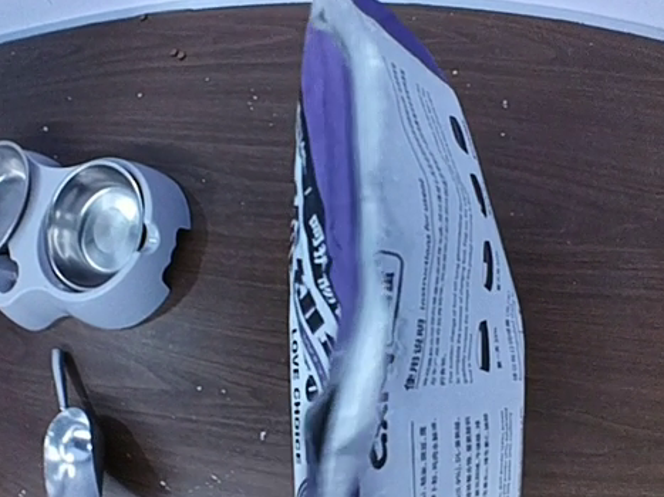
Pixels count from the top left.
Distance of pixel [148, 200] relative to pixel [78, 277], in millimeters? A rough figure will do. Format: JSON -> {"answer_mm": 101}
camera to pixel [523, 30] distance pls
In millimeters, please. A rough figure will do. Format: JSON -> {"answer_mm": 452}
What's the 3D distance pixel [504, 235] to pixel [120, 144], in millimeters? A rough figure will do. Format: JSON -> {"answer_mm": 396}
What's the camera's distance to pixel [504, 235], in millimeters? A rough figure will do. Format: JSON -> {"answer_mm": 384}
How far is pixel [142, 386] from me, looking through this camera, in millimeters? A rough figure will do. Format: JSON -> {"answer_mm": 387}
